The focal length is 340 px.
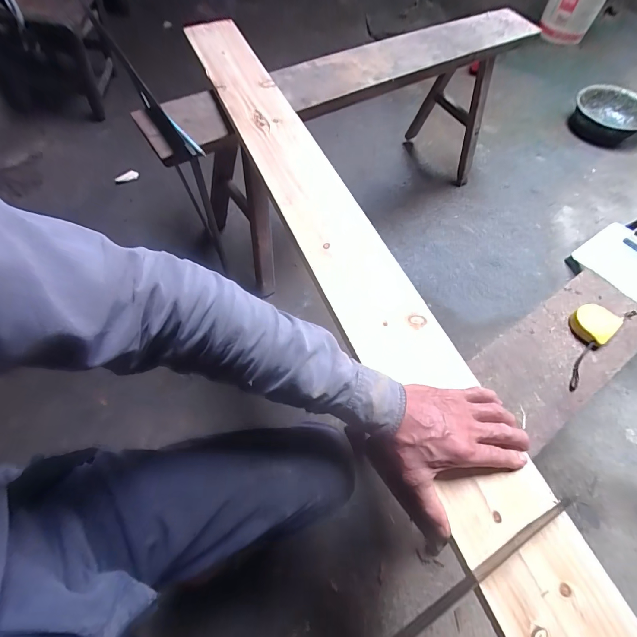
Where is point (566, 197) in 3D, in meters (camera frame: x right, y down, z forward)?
(1.007, -0.493, 1.348)

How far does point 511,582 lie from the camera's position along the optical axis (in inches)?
12.92

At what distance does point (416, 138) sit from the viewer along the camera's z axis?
1492 millimetres

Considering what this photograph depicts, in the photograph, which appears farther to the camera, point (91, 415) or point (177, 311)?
point (91, 415)

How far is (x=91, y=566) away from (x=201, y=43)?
98.9cm

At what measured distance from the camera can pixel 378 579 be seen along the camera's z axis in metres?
0.733

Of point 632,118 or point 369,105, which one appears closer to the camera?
point 369,105

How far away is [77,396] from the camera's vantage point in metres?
0.877

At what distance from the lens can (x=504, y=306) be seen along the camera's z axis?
3.604 feet

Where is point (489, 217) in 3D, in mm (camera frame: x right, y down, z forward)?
(659, -391, 1295)

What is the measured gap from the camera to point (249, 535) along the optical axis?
1.299 ft

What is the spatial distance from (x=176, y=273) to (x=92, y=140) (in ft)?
4.546

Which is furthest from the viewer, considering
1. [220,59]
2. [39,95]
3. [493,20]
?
[39,95]

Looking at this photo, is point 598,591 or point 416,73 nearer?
point 598,591

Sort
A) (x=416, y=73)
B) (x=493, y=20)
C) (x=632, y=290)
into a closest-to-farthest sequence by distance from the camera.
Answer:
(x=632, y=290) < (x=416, y=73) < (x=493, y=20)

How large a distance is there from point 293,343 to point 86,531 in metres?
0.307

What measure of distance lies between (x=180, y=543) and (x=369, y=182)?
4.133 feet

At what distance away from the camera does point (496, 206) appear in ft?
4.402

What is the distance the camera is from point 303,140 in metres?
0.626

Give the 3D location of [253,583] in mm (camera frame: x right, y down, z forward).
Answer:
(-138, 564, 744)

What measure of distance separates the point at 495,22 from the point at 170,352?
140.9 cm

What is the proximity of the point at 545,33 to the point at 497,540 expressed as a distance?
8.934 feet

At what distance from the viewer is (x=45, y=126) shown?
4.204 feet
